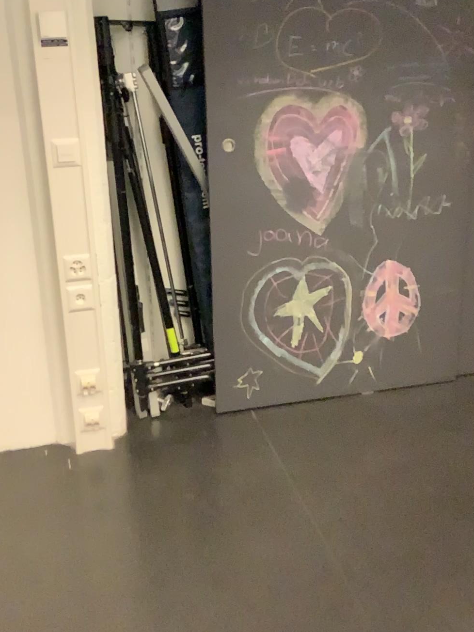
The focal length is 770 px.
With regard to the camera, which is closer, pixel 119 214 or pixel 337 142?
pixel 337 142

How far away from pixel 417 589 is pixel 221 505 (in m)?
0.66

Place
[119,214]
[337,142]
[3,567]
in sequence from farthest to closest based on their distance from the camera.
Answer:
[119,214] > [337,142] > [3,567]

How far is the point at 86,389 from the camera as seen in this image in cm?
274

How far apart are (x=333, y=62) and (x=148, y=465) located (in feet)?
5.09

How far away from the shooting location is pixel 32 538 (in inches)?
93.5

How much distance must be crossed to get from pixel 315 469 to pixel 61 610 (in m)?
0.97

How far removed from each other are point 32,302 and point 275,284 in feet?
2.93

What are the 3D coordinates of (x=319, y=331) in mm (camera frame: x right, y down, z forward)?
(320, 58, 3021)

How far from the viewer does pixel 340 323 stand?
3029 millimetres

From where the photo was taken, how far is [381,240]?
9.64 ft

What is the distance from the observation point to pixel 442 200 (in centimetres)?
295

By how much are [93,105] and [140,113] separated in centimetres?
44

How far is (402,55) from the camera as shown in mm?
2690

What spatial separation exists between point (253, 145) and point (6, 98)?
0.85 m

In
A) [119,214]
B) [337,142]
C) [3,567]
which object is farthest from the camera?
[119,214]

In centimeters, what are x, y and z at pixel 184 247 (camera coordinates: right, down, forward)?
(-20, -26, 294)

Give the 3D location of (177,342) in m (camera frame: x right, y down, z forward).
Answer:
(-0.24, 0.11, 3.15)

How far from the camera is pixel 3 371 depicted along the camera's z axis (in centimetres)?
274

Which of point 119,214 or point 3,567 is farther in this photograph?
point 119,214

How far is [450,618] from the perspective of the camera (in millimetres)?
2045

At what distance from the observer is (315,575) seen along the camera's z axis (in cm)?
221
